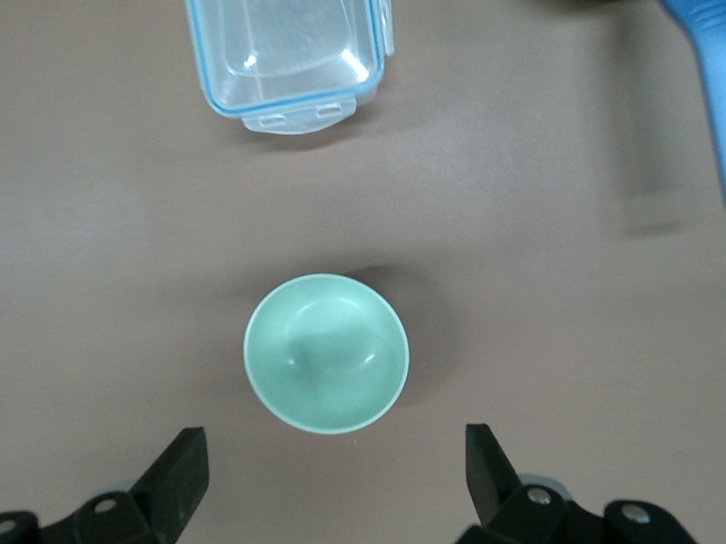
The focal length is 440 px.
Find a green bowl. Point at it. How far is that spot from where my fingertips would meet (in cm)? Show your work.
Where the fingertips would meet: pixel (336, 433), depth ~ 16.4 cm
Green bowl: pixel (326, 345), depth ~ 40.3 cm
Ahead = object depth - fingertip depth = 40.3 - 16.4 = 23.9 cm
Right of the fingertips ~ -2.6 cm
Down from the fingertips ~ 0.6 cm
Total distance = sqrt(ahead**2 + right**2 + down**2) = sqrt(23.9**2 + (-2.6)**2 + 0.6**2) = 24.0 cm
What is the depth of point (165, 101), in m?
0.39
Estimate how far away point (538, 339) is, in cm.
38.8
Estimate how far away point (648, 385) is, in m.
0.39
